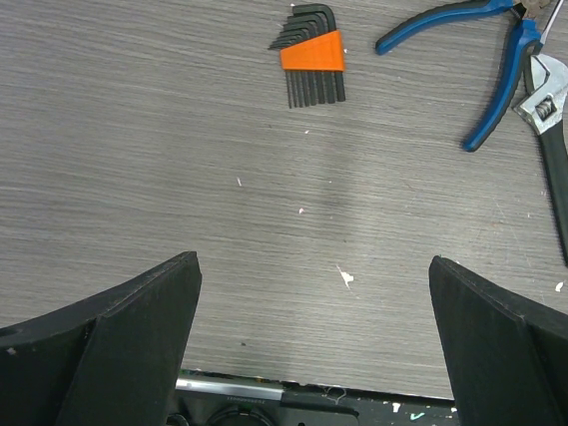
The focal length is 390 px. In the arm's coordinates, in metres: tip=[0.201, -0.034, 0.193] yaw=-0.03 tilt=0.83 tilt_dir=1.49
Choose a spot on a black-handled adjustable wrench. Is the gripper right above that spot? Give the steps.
Black-handled adjustable wrench: at (561, 185)
Spot straight below the gripper: (304, 225)
Gap right in the picture ≈ 0.218 m
Gap up in the picture ≈ 0.037 m
Picture right, in the arm's axes = (cos(yaw), sin(yaw)) = (cos(-0.03), sin(-0.03)) = (1.000, -0.030)
Picture up, in the arm's axes = (-sin(yaw), cos(yaw)) = (0.030, 1.000)
Move = gap right × picture right + gap up × picture up = 0.218 × (1.000, -0.030) + 0.037 × (0.030, 1.000) = (0.219, 0.030) m
Goal = tip + move = (0.201, -0.034) + (0.219, 0.030) = (0.420, -0.004) m
Length of the move = √(0.219² + 0.030²) = 0.221 m
Lined up (within 0.02 m)? 0.221 ≥ 0.02, so no
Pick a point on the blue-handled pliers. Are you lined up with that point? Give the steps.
Blue-handled pliers: at (515, 64)
Spot straight below the gripper: (304, 225)
Gap right in the picture ≈ 0.167 m
Gap up in the picture ≈ 0.132 m
Picture right, in the arm's axes = (cos(yaw), sin(yaw)) = (cos(-0.03), sin(-0.03)) = (1.000, -0.030)
Picture up, in the arm's axes = (-sin(yaw), cos(yaw)) = (0.030, 1.000)
Move = gap right × picture right + gap up × picture up = 0.167 × (1.000, -0.030) + 0.132 × (0.030, 1.000) = (0.171, 0.127) m
Goal = tip + move = (0.201, -0.034) + (0.171, 0.127) = (0.372, 0.093) m
Length of the move = √(0.171² + 0.127²) = 0.213 m
Lined up (within 0.02 m)? 0.213 ≥ 0.02, so no
